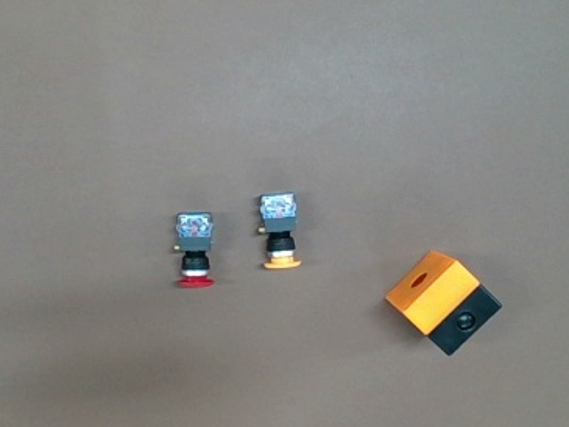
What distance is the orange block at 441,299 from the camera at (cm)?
Maybe 59.2 cm.
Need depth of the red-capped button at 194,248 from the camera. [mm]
616 mm.
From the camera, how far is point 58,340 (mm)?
Approximately 637 mm.
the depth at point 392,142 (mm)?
Close to 654 mm.
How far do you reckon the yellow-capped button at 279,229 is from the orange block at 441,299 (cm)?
It comes to 17.1 cm.
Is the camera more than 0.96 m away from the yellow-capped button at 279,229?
no
